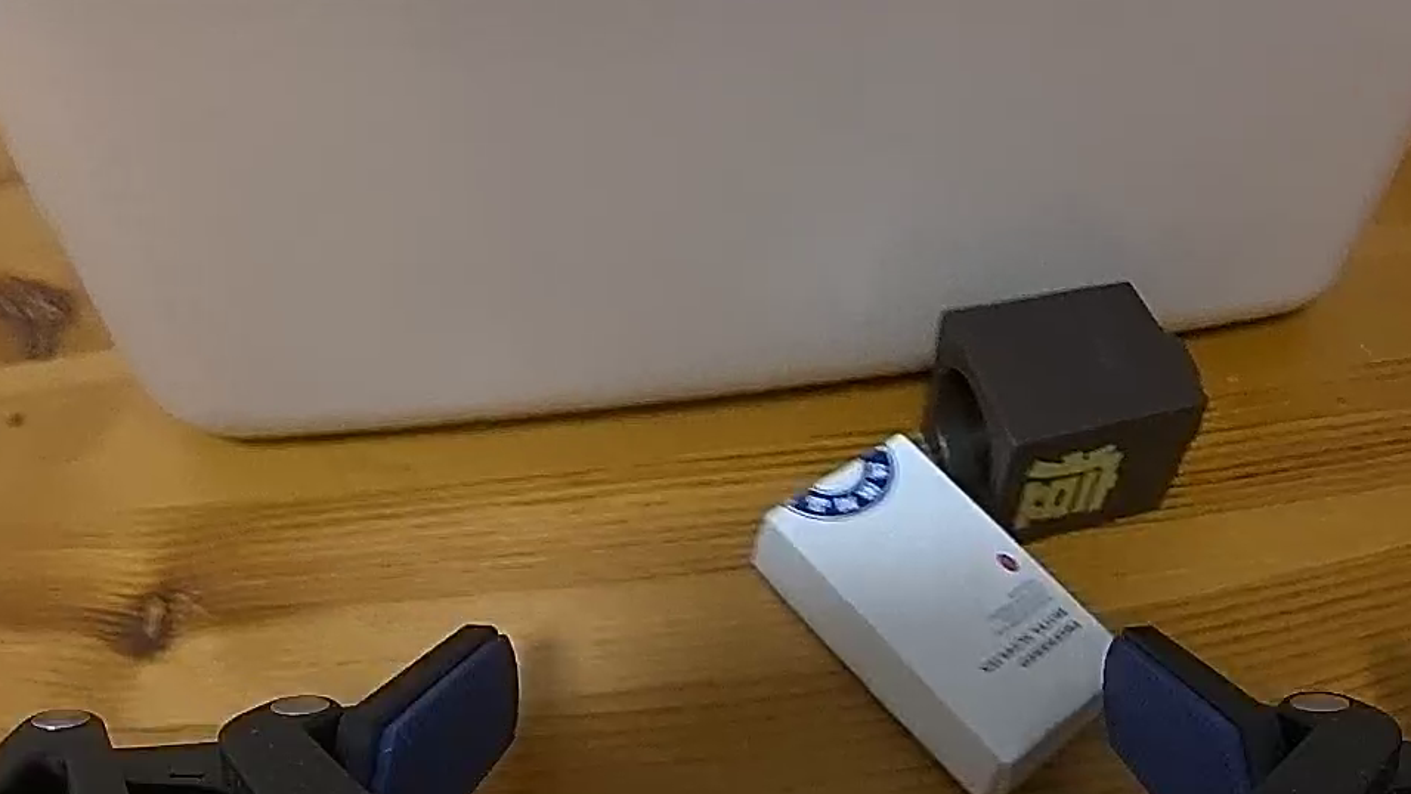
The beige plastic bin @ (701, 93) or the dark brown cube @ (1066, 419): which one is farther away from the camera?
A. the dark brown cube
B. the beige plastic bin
A
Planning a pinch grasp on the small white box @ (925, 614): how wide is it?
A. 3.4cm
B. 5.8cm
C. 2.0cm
A
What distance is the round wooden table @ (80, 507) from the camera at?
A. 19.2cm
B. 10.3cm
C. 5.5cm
A
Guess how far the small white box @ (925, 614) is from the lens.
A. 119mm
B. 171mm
B
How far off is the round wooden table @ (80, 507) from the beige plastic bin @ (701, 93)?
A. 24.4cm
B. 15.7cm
B
